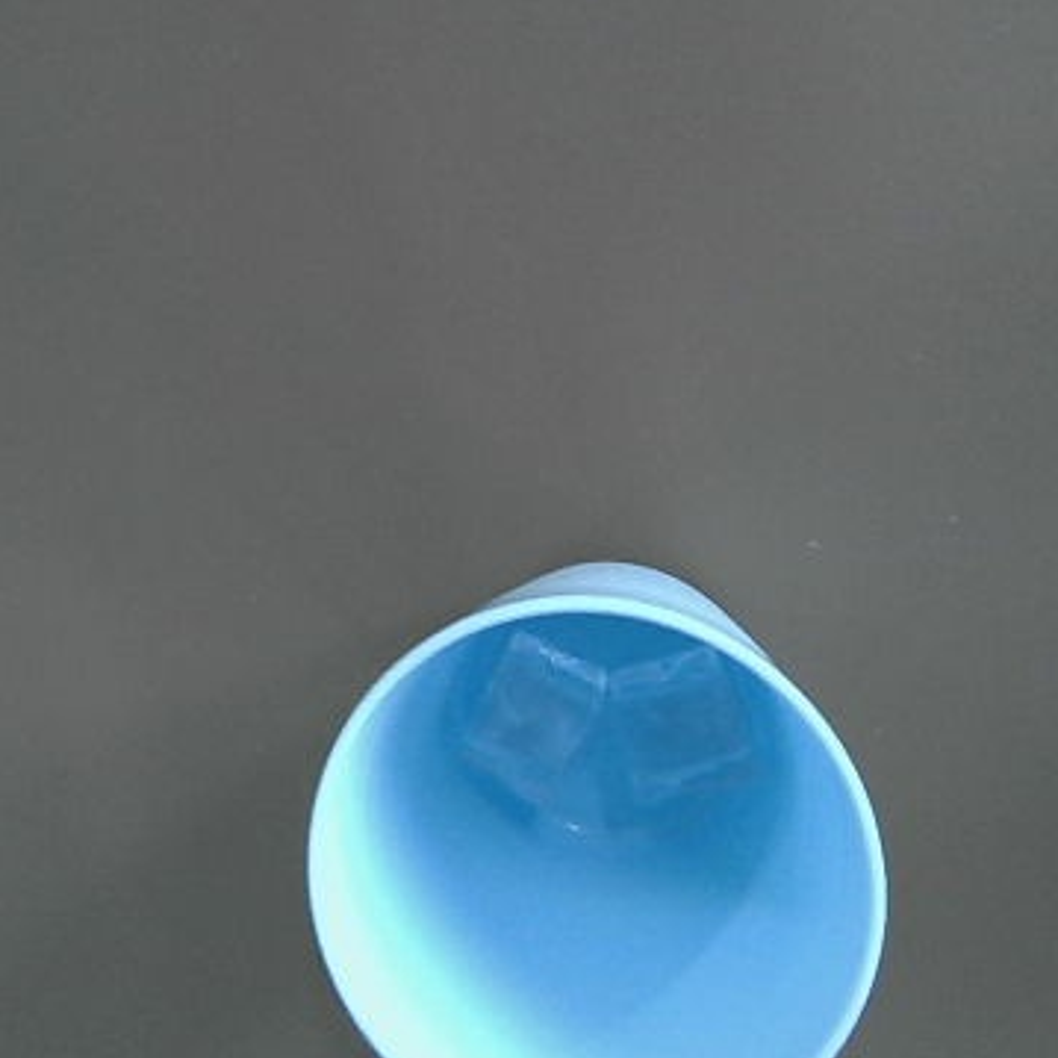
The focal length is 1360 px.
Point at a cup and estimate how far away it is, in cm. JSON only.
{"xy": [626, 965], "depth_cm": 22.7}
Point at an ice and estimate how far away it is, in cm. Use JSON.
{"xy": [582, 729], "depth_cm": 26.3}
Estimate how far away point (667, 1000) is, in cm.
21.5
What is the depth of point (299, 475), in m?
0.27
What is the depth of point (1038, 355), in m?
0.25
